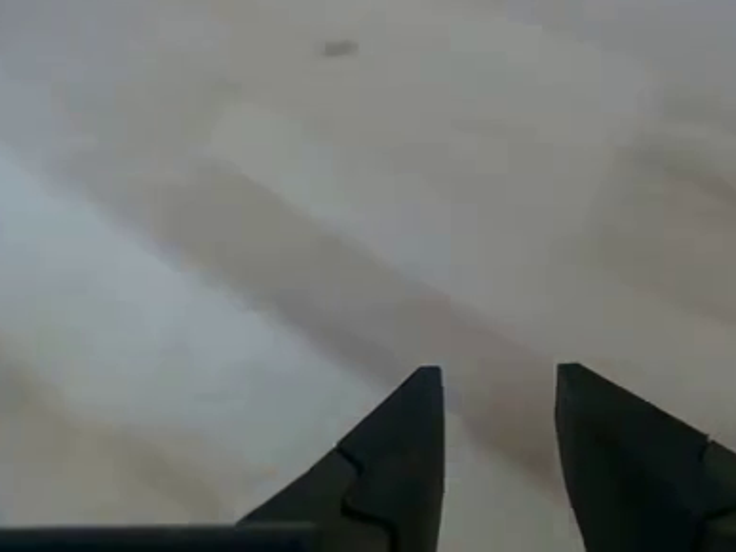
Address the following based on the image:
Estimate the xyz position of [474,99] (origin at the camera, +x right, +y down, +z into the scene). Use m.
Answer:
(0.025, -0.041, 0.140)

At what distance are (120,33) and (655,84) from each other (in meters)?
0.14

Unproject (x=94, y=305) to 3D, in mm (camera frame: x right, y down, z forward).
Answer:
(-68, 7, 163)

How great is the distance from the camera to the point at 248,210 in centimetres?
15.4

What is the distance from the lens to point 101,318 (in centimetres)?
16.1

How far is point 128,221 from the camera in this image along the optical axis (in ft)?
0.54

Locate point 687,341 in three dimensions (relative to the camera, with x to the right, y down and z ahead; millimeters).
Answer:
(63, 13, 115)

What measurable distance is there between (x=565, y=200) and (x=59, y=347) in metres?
0.13

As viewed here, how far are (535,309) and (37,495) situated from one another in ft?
0.41

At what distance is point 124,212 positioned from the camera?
0.17 metres

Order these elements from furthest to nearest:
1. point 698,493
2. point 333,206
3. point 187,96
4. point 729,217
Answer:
1. point 187,96
2. point 333,206
3. point 729,217
4. point 698,493

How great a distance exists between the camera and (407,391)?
9.3 cm

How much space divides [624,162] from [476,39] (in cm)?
4.6

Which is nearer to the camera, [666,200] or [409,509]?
[409,509]

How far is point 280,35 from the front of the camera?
0.531 feet

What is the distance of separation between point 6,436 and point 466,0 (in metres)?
0.16

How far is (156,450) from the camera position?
0.15 m

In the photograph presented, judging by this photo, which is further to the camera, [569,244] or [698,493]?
[569,244]

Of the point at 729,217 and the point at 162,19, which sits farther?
the point at 162,19

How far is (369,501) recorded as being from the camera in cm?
6.1

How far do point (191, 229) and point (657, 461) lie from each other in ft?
0.41

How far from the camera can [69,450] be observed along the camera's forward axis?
156 mm

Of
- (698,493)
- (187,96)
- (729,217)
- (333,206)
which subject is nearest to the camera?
(698,493)
